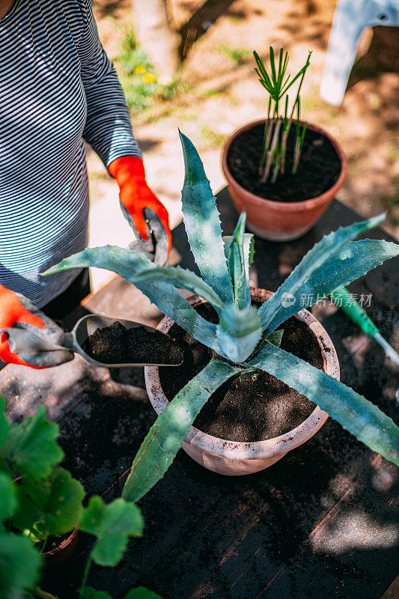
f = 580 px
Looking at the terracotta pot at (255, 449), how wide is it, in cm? About 26.4 centimeters.
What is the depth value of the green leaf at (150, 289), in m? About 0.759 meters.
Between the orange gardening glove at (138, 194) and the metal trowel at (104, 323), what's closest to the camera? The metal trowel.
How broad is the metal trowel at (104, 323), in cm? About 7.9 centimeters.
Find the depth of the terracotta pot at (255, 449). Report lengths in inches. About 31.5 inches.
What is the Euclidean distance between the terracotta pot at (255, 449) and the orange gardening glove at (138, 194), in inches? About 21.0 inches.
